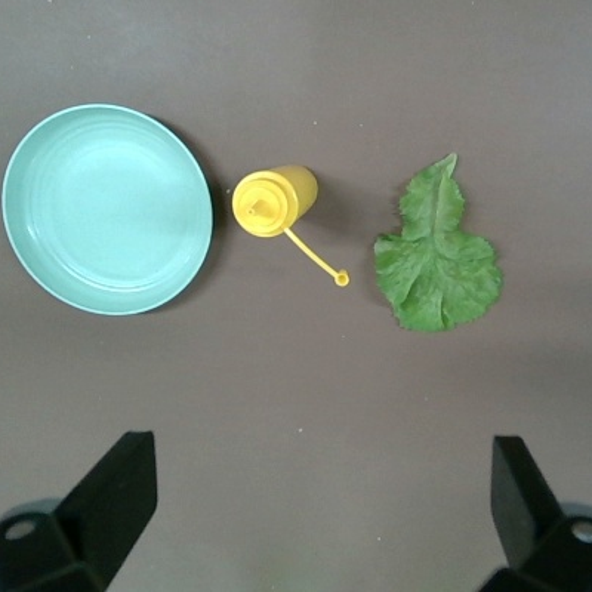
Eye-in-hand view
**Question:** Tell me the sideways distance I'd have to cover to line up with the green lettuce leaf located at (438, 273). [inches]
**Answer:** It's 3.2 inches right.

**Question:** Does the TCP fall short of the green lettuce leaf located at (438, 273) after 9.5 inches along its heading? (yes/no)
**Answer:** Yes

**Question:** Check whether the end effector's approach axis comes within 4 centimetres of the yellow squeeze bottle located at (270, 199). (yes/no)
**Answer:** No

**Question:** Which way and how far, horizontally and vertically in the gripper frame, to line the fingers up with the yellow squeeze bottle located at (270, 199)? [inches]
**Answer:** It's 2.1 inches left and 2.4 inches up.

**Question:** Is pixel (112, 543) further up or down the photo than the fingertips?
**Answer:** In the photo, pixel (112, 543) appears further down.

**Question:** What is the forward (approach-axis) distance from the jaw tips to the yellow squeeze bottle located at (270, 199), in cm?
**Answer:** Estimated 24.3 centimetres.

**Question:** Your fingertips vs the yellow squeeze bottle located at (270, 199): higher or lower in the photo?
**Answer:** The fingertips are lower in the photo.

